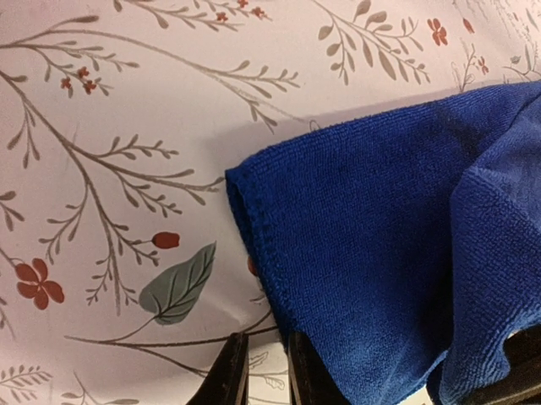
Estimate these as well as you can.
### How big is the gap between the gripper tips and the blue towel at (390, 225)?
roughly 6.3 cm

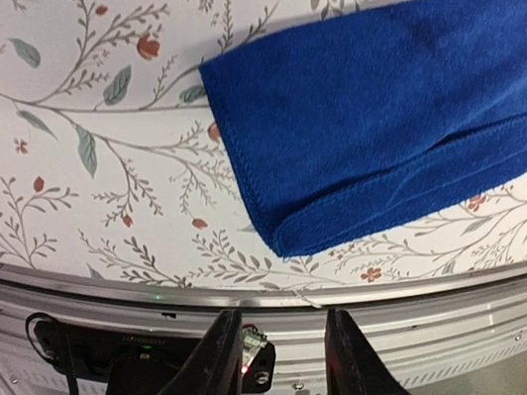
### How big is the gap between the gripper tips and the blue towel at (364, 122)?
roughly 11.7 cm

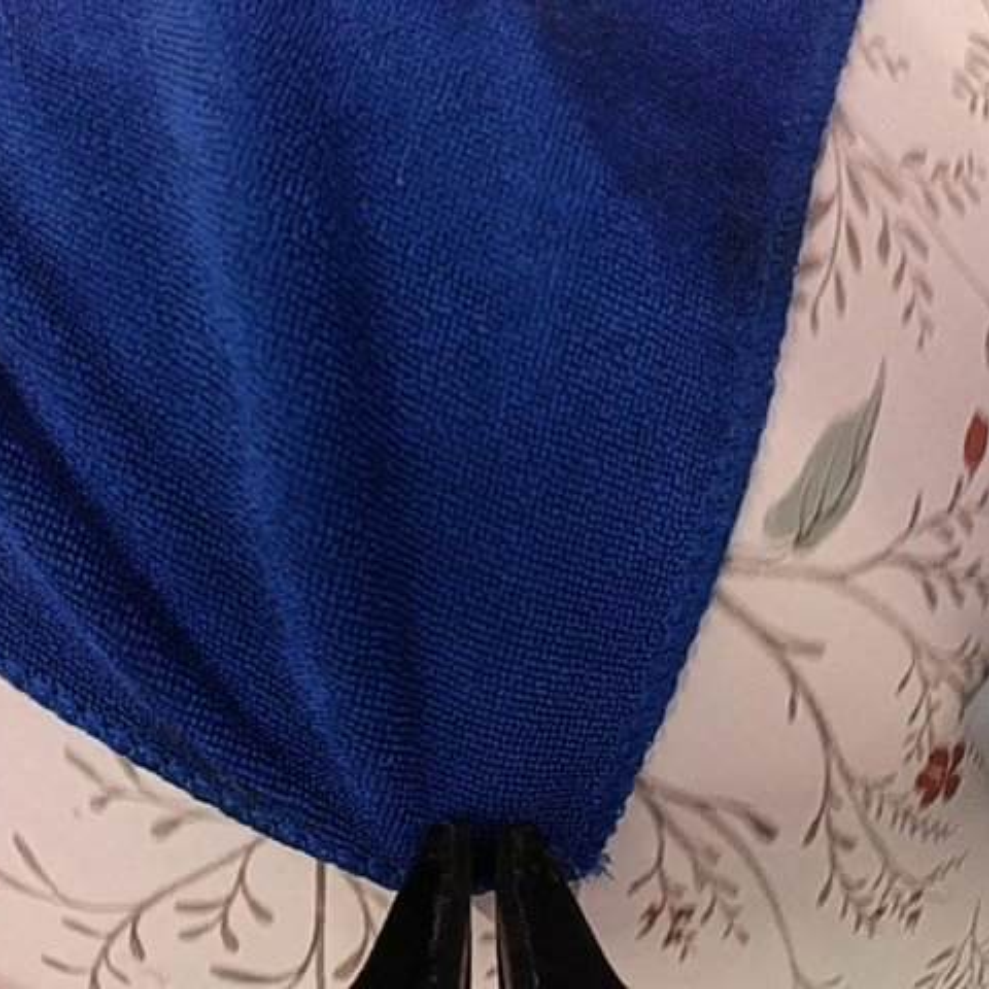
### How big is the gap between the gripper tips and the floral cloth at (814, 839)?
roughly 6.1 cm

